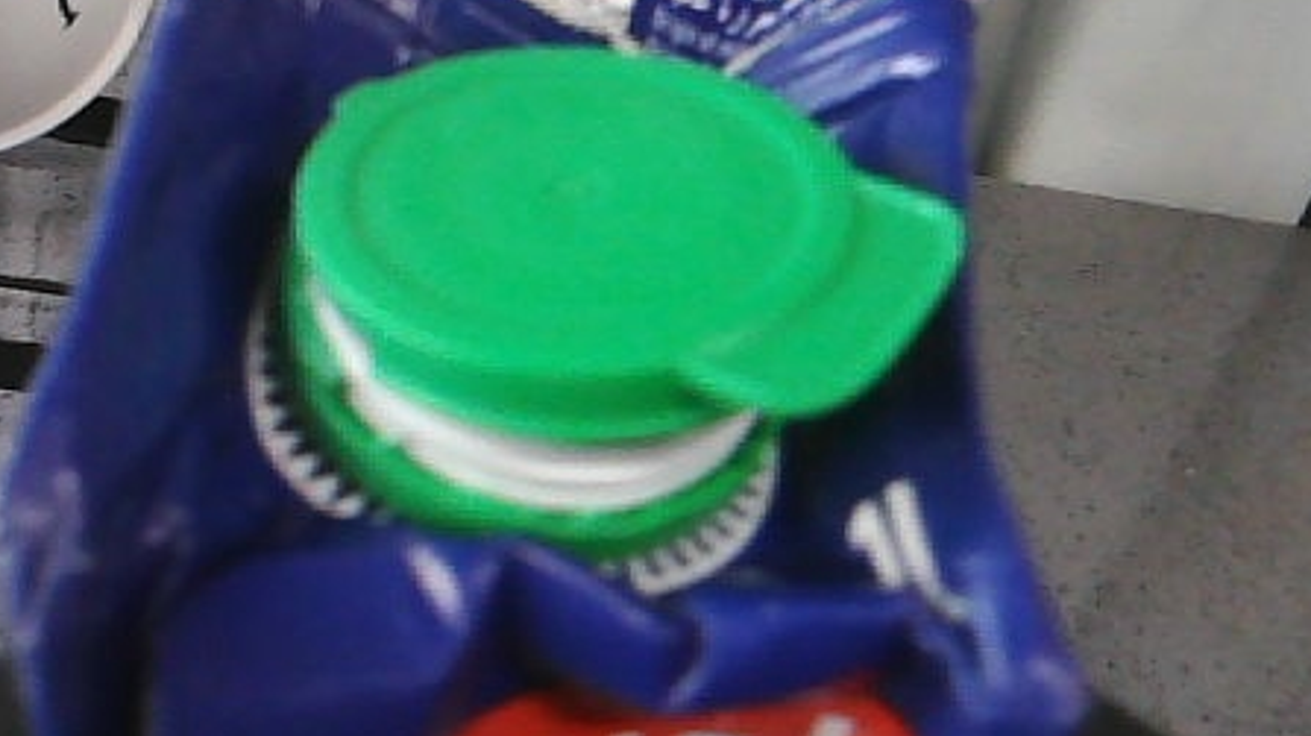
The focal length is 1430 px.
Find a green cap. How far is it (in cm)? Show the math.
Location: (576, 241)
Edges: (294, 244), (960, 244)
Size in the image = 960 - 294 = 666 px
Physical size ≈ 3.2 cm
Distance from the camera = focal length * physical size / size in the image = 1430 * 3.2 / 666 = 6.9 cm
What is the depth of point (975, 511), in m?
0.067
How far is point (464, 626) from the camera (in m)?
0.063
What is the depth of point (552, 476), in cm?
6.6
